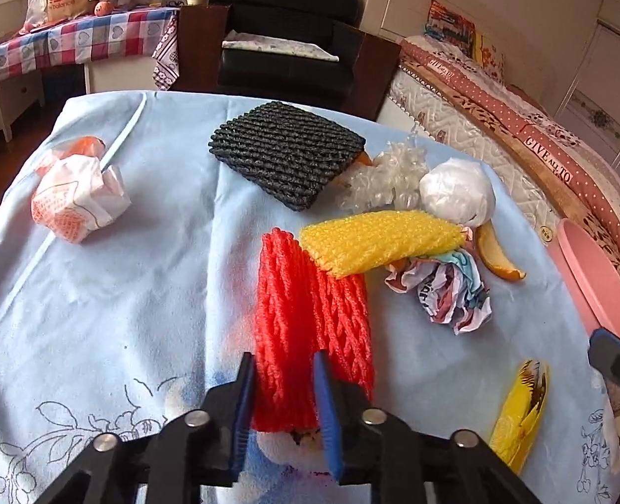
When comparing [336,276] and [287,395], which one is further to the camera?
[336,276]

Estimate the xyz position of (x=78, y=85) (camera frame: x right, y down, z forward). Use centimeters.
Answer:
(-129.5, -102.9, 120.0)

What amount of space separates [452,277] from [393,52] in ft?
4.357

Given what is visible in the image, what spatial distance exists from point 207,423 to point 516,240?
339mm

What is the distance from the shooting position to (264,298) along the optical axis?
0.423 ft

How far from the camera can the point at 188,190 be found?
193 millimetres

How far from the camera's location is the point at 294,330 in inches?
4.67

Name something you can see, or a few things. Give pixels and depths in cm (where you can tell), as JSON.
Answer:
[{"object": "orange-printed paper wad", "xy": [77, 203], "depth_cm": 11.8}, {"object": "red foam net", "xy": [311, 315]}]

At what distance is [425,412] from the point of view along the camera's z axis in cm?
13.2

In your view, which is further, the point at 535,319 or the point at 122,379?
the point at 535,319

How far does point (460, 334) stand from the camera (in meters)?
0.172

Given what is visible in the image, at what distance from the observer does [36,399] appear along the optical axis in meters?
0.082

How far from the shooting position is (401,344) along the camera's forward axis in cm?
15.6

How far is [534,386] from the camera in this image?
0.429ft

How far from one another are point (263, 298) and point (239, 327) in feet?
0.076

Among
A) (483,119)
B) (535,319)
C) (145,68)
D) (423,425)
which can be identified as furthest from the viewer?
(145,68)

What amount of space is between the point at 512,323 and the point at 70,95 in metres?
2.112

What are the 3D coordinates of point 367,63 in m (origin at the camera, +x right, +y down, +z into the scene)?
(0.257, -0.816, 1.129)
